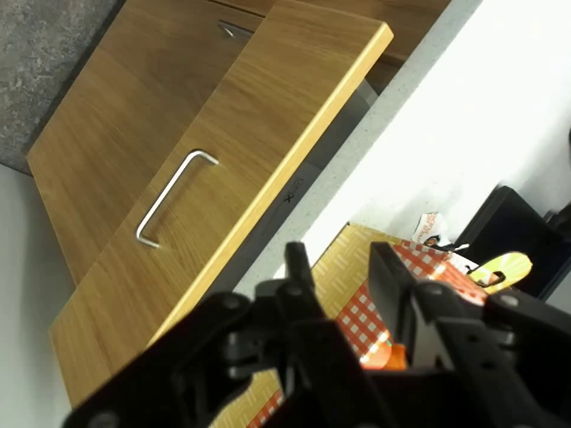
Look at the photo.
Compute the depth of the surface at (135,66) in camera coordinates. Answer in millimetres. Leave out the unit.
775
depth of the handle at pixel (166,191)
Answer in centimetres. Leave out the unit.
40.3
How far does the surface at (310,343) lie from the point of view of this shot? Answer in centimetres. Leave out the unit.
9.7
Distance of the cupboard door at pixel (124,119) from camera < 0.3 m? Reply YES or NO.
NO
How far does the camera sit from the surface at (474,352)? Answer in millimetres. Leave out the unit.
95
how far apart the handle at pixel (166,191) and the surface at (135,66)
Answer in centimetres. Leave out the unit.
47.4
